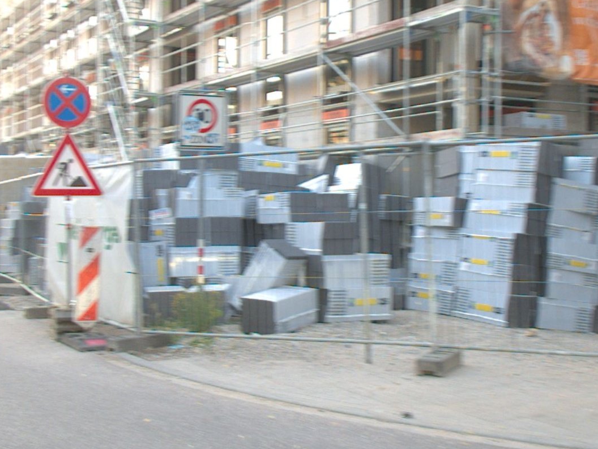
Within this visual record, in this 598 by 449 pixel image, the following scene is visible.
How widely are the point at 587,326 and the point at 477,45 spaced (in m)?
5.88

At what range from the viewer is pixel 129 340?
1027cm

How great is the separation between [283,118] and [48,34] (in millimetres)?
20036

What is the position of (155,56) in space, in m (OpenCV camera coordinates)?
(-4.79, -5.34, 30.51)

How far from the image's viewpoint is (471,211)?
12975 mm

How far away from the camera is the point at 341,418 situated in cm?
728

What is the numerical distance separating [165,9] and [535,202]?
2049cm

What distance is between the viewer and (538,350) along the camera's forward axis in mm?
10882

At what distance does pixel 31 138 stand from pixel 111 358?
3837 cm

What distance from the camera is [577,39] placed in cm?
1609

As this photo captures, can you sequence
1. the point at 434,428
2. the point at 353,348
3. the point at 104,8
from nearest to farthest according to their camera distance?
the point at 434,428 → the point at 353,348 → the point at 104,8

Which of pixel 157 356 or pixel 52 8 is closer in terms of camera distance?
pixel 157 356

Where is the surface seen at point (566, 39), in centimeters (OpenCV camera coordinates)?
(468, -309, 1590)

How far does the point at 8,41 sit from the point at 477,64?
40.0 metres

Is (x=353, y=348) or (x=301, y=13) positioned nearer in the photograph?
(x=353, y=348)

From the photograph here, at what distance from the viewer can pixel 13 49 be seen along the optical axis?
44.1m

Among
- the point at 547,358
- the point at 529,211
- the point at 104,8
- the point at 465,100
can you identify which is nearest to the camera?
the point at 547,358

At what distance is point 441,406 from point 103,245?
451 centimetres

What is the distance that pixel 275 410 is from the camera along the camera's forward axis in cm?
761

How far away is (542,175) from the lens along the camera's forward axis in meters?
12.1

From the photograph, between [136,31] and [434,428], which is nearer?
[434,428]

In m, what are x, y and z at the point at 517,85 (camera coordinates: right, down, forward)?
(3.70, -2.23, 15.35)

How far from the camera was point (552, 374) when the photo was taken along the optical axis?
8.72 meters
